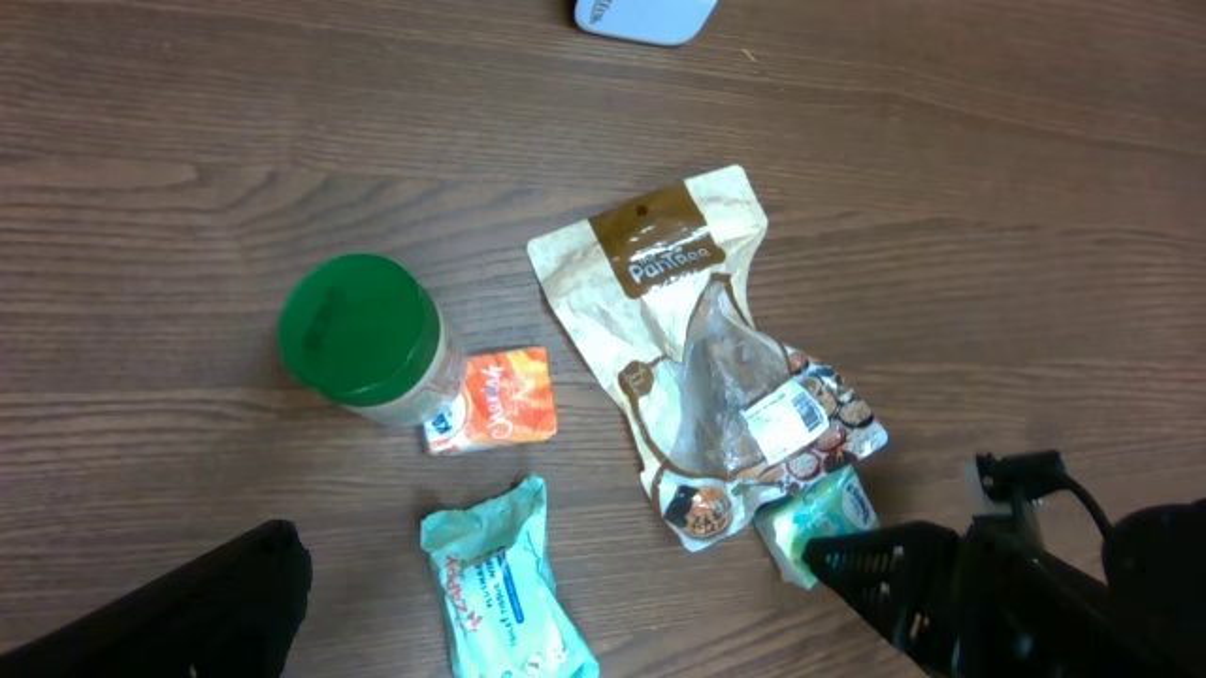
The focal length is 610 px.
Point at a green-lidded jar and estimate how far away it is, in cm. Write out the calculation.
Location: (370, 347)
Opposite edges: (323, 393), (424, 292)
Size in the image = sqrt((424 - 323)^2 + (393 - 292)^2) = 143 px
Real size ≈ 6.1 cm
Depth = focal length * real size / size in the image = 610 * 6.1 / 143 = 26.0 cm
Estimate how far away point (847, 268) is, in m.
0.461
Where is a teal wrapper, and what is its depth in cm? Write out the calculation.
Location: (513, 633)
Opposite edges: (445, 611), (552, 579)
Size in the image = sqrt((552 - 445)^2 + (611 - 579)^2) = 112 px
Real size ≈ 5.9 cm
Depth = focal length * real size / size in the image = 610 * 5.9 / 112 = 32.1 cm
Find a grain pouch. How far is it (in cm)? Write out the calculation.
Location: (750, 422)
Opposite edges: (626, 204), (783, 494)
Size in the image = sqrt((783 - 626)^2 + (494 - 204)^2) = 330 px
Real size ≈ 21.1 cm
Depth = focal length * real size / size in the image = 610 * 21.1 / 330 = 39.0 cm
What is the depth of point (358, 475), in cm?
34.2
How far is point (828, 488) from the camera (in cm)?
39.9
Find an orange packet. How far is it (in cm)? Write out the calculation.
Location: (500, 413)
Opposite edges: (480, 354), (494, 448)
Size in the image = sqrt((494 - 480)^2 + (448 - 354)^2) = 95 px
Real size ≈ 5.3 cm
Depth = focal length * real size / size in the image = 610 * 5.3 / 95 = 34.0 cm
